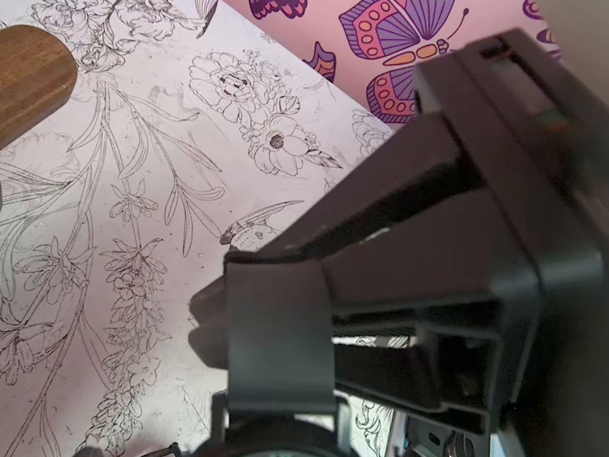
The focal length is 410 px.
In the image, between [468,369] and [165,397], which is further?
[165,397]

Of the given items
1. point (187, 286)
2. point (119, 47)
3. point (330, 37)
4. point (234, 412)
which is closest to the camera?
point (234, 412)

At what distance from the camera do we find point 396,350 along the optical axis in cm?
12.4

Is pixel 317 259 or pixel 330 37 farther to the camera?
pixel 330 37

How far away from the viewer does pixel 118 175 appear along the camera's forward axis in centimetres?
32.5

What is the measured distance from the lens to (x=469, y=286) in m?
0.075

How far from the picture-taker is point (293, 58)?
55.5cm

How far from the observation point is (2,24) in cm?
34.8

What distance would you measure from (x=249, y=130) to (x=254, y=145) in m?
0.020

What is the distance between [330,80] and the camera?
60.9 cm

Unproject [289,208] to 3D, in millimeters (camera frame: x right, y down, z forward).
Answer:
(-18, -18, 404)

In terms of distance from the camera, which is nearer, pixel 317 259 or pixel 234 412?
pixel 234 412

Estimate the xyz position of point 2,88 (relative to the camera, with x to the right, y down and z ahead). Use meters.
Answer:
(-0.175, -0.076, 0.219)

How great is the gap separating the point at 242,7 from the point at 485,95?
1.874 feet

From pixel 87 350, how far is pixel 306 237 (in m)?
0.211

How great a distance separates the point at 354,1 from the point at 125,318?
46.1 centimetres

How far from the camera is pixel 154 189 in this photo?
336 mm

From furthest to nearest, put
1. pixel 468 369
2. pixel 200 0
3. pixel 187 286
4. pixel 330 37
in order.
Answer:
pixel 330 37, pixel 200 0, pixel 187 286, pixel 468 369

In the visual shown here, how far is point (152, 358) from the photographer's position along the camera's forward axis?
0.265 m

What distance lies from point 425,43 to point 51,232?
0.475 meters

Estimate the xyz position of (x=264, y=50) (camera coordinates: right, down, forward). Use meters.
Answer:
(-0.056, -0.213, 0.534)

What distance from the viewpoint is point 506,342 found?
8.1 centimetres

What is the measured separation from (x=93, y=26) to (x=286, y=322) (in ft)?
1.446
